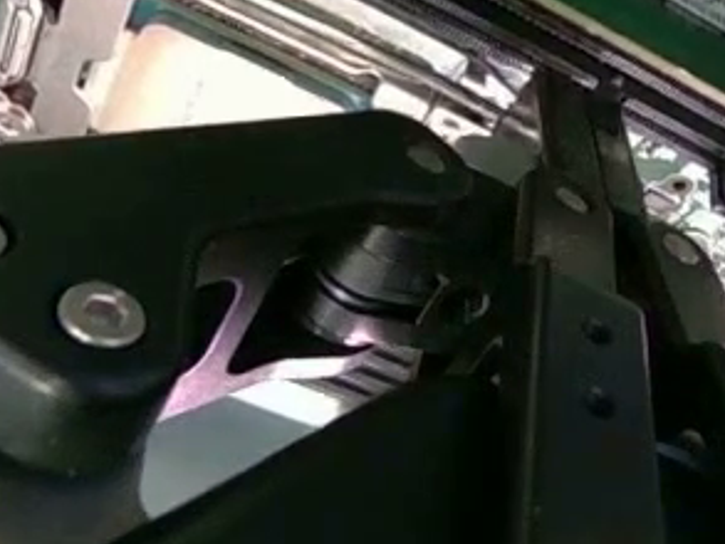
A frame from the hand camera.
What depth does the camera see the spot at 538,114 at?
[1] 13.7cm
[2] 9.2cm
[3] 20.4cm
1
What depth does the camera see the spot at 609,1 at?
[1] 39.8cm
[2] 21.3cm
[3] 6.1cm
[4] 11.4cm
4
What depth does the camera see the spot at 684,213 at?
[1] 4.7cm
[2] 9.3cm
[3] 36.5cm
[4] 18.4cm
4
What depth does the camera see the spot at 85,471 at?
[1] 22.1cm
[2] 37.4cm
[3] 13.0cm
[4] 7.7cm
4
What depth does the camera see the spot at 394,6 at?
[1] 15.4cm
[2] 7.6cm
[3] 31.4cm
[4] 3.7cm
1
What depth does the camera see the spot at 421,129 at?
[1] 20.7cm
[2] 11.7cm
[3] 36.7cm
2
